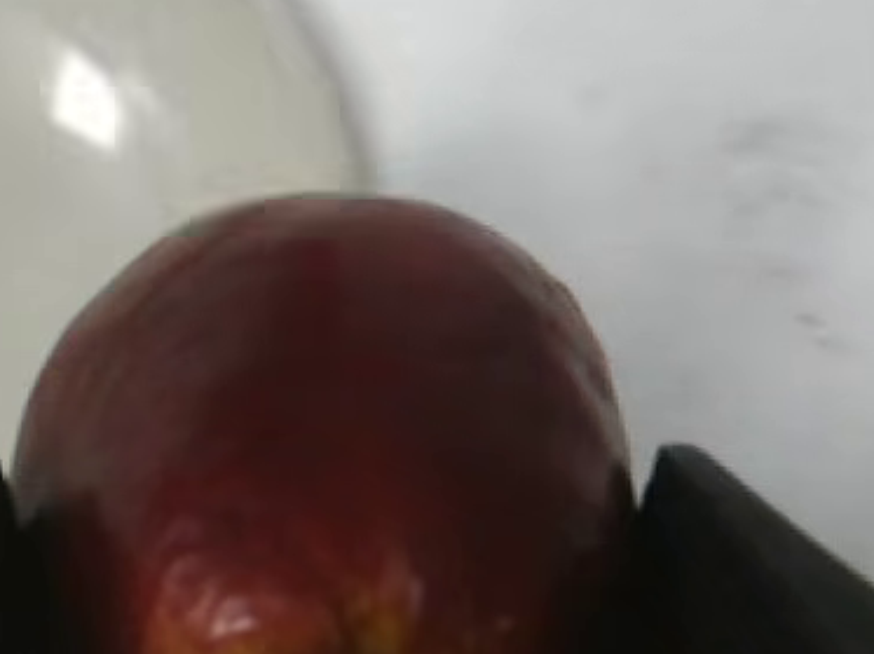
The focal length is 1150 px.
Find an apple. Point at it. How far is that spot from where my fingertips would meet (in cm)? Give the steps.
Where the fingertips would meet: pixel (333, 548), depth ≈ 12.1 cm
Apple: pixel (322, 479), depth ≈ 9.7 cm
Ahead = object depth − fingertip depth = 9.7 − 12.1 = -2.4 cm
Right of the fingertips ≈ -0.1 cm
Down from the fingertips ≈ -1.1 cm
Distance = √(ahead² + right² + down²) = √((-2.4)² + (-0.1)² + (-1.1)²) = 2.6 cm
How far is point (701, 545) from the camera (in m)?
0.104
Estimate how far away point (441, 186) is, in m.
0.241
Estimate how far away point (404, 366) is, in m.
0.105
